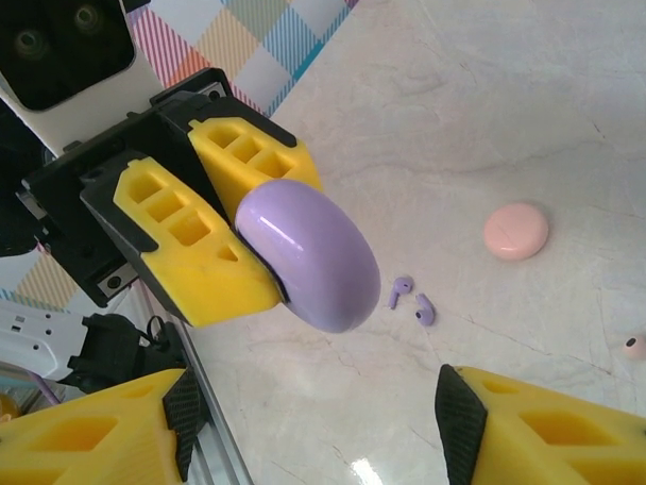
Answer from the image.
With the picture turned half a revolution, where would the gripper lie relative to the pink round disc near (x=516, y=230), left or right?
Right
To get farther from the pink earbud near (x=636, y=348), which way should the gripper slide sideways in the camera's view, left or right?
Left
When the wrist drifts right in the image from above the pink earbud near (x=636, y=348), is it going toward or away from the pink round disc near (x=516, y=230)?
Away from
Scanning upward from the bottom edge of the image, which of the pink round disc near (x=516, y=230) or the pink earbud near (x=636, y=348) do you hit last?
The pink round disc
